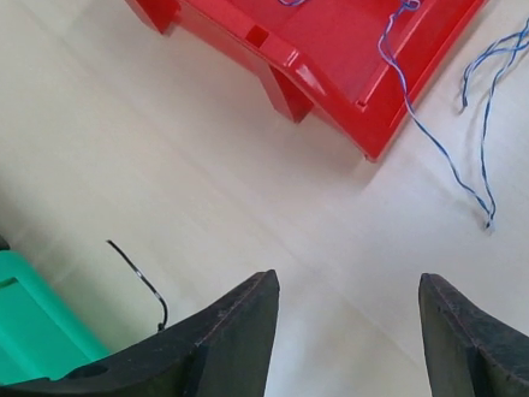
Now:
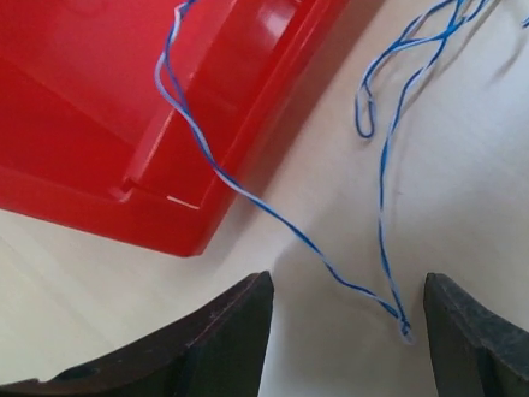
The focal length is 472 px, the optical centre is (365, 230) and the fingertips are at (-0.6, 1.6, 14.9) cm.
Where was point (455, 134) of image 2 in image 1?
[514, 109]
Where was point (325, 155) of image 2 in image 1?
[436, 118]
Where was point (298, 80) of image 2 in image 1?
[440, 64]
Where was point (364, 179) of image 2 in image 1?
[460, 132]
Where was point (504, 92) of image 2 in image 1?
out of view
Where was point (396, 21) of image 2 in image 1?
[479, 45]
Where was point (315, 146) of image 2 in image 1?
[430, 112]
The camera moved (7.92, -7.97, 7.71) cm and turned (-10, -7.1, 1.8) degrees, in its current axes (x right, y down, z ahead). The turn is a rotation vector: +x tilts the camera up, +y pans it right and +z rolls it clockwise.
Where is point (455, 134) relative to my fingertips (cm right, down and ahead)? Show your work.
Match in image 1: (514, 109)
Lens distortion: small
With the camera's turn undone = (514, 109) rotated by (10, 7.1, -1.8) degrees = (588, 1)
Shift in x = 588 - 455 = 133 px
Pixels from centre = 588 - 365 = 223 px
Depth = (focal length * move right - pixels from centre * move ahead) / shift = (472 * 7.92 - 223 * 7.71) / 133 = (3738.24 - 1719.33) / 133 = 2018.91 / 133 = 15.2 cm
Right of the camera = (x - centre x) * depth / focal length = (455 - 365) * 15.2 / 472 = 2.9 cm
Down from the camera = (y - centre y) * depth / focal length = (134 - 230) * 15.2 / 472 = -3.1 cm
Offset = (right, down, depth) - fingertips = (2.9, -3.1, 15.2) - (-0.6, 1.6, 14.9) = (3.5, -4.7, 0.3) cm
Would the fingertips close on that exact spot? no
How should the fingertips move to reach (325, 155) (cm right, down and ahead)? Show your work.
Match in image 1: (436, 118)
Lens distortion: small
With the camera's turn undone = (436, 118) rotated by (10, 7.1, -1.8) degrees = (498, 18)
Shift in x = 498 - 325 = 173 px
Pixels from centre = 498 - 365 = 133 px
Depth = (focal length * move right - pixels from centre * move ahead) / shift = (472 * 7.92 - 133 * 7.71) / 173 = (3738.24 - 1025.43) / 173 = 2712.81 / 173 = 15.7 cm
Right of the camera = (x - centre x) * depth / focal length = (325 - 365) * 15.7 / 472 = -1.3 cm
Down from the camera = (y - centre y) * depth / focal length = (155 - 230) * 15.7 / 472 = -2.5 cm
Offset = (right, down, depth) - fingertips = (-1.3, -2.5, 15.7) - (-0.6, 1.6, 14.9) = (-0.7, -4.1, 0.8) cm
Would the fingertips close on that exact spot? no
